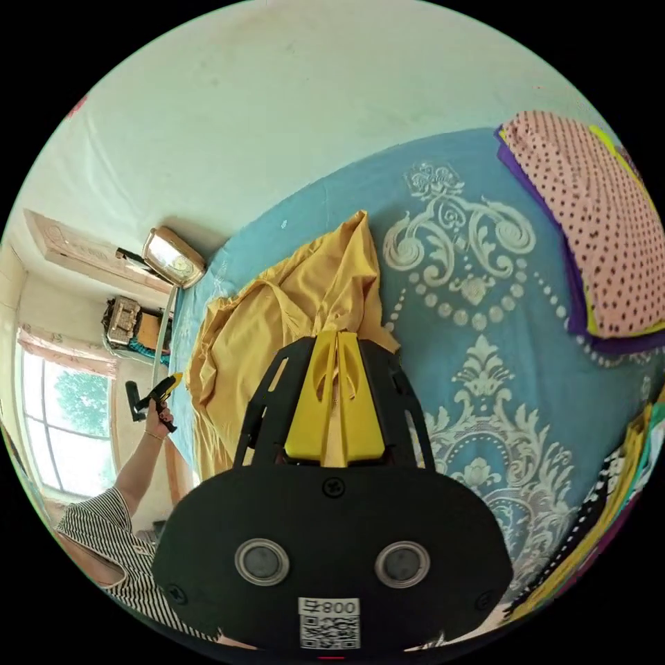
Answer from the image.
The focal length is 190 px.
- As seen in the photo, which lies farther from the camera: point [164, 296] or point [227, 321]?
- Point [164, 296]
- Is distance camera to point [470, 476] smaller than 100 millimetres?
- No
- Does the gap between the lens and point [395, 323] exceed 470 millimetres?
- No
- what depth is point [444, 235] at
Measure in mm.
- About 231 millimetres
